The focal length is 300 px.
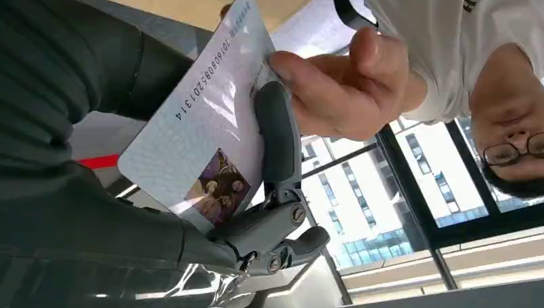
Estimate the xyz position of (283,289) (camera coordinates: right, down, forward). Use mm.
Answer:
(130, 1467, 3131)

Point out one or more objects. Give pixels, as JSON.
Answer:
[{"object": "card", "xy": [205, 130]}]

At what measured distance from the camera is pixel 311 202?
4.136 m

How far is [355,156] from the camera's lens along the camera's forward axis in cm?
370.6

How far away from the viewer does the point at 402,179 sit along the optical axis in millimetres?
3050

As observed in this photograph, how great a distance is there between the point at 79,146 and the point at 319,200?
9.434ft

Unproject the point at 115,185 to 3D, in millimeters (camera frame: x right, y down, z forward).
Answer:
(-2267, 466, 4285)

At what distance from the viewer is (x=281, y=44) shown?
8.334 feet

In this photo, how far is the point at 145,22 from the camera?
1618 mm

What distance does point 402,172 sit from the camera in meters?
3.056

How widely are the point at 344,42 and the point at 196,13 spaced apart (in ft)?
9.574

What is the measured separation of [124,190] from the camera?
166.45 inches

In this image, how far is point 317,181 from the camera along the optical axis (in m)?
4.053

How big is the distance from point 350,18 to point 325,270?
3.488 m
